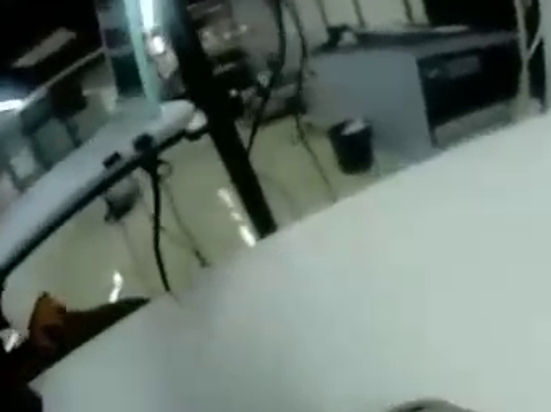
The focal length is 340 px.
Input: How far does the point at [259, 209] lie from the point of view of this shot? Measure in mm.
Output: 477 millimetres
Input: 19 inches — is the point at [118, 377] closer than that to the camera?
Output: Yes
